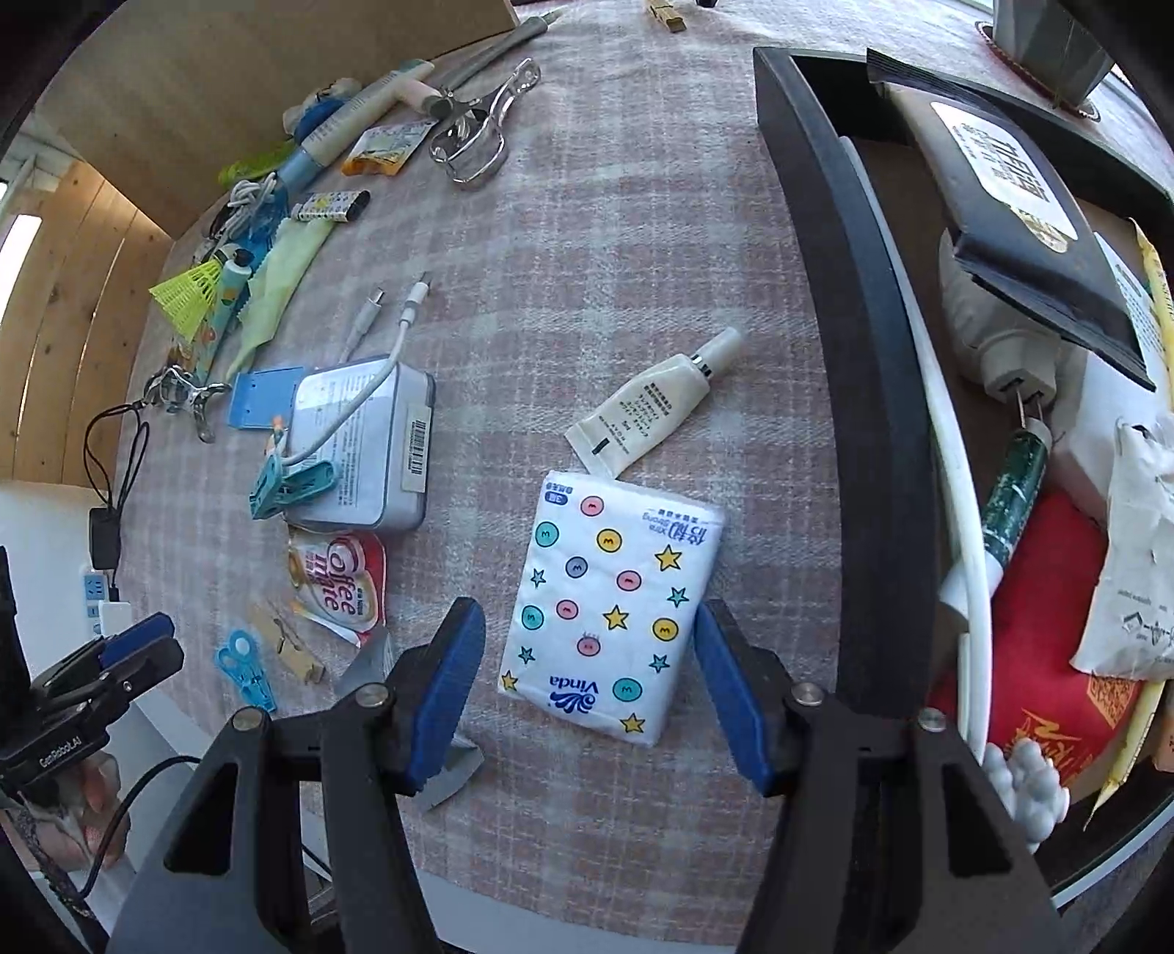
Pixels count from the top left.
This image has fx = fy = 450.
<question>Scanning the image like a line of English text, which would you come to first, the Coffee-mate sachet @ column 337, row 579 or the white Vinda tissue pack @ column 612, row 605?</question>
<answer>the Coffee-mate sachet</answer>
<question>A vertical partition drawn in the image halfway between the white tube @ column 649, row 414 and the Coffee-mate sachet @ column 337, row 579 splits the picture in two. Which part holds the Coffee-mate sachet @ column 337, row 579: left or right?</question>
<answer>left</answer>
